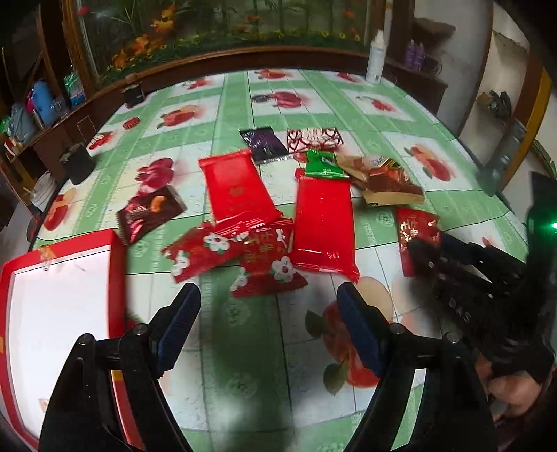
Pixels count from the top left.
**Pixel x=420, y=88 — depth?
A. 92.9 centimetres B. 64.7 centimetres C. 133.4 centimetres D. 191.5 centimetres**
A

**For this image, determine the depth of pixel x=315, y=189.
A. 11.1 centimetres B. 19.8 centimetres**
B

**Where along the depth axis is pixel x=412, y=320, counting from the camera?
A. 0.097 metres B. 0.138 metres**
B

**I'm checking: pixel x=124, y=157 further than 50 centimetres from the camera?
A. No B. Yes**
A

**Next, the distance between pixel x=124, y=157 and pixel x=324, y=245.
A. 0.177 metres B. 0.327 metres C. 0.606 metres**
B

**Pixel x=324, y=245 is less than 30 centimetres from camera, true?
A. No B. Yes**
B

